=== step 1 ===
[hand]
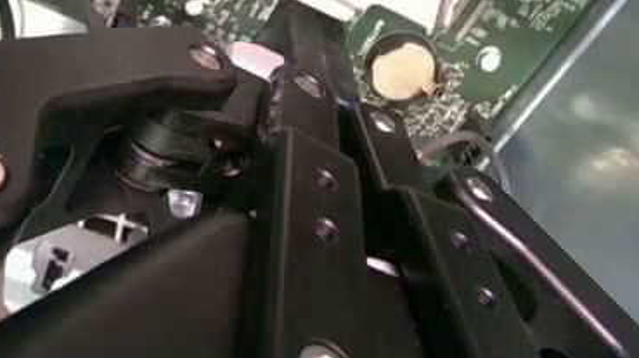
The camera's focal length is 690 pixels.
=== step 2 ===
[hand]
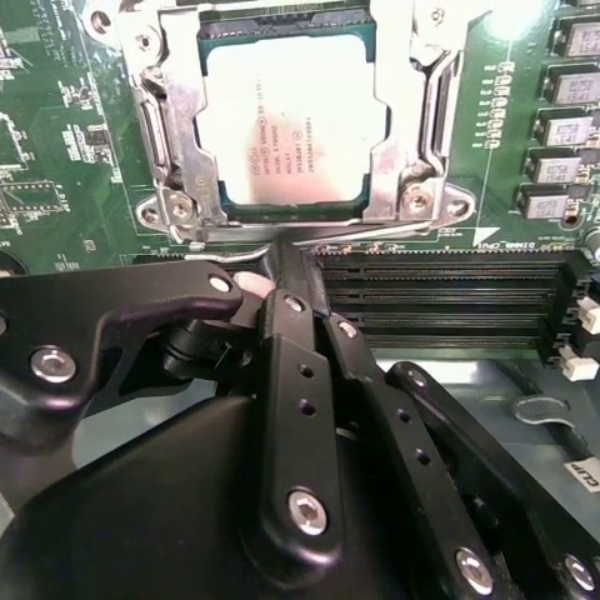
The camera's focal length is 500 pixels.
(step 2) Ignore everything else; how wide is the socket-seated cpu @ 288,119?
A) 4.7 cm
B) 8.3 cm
A
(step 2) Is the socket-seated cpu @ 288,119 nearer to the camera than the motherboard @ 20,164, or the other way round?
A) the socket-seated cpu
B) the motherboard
A
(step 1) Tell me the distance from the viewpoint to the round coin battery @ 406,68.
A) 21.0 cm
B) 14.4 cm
A
